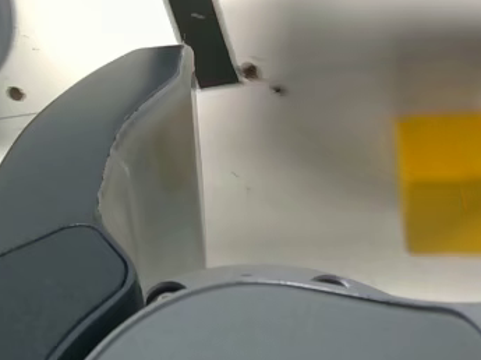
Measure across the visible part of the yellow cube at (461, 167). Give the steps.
True span ≈ 5.6 cm
Opposite edges: (461, 112), (461, 254)
Span in the image = 254 - 112 = 142 px
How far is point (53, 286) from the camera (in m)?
0.069
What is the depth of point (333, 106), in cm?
23.2
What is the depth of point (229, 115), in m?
0.246
